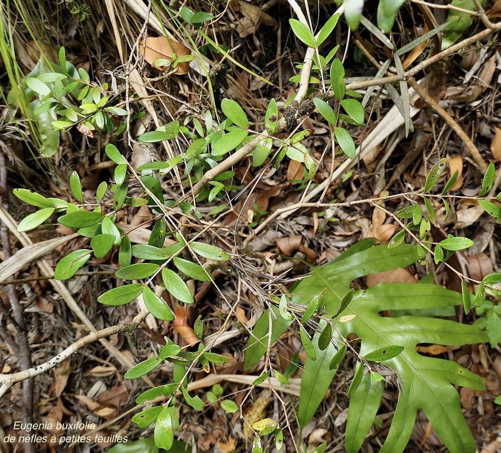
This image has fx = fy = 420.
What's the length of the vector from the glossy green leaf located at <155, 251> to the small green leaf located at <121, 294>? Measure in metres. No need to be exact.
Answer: About 0.04m.
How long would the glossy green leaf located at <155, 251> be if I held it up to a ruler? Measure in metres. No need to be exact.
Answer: I make the glossy green leaf located at <155, 251> about 0.04m.
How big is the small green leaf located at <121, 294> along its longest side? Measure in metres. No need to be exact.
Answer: around 0.03m
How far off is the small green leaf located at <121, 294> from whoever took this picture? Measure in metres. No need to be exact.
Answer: 0.27m.
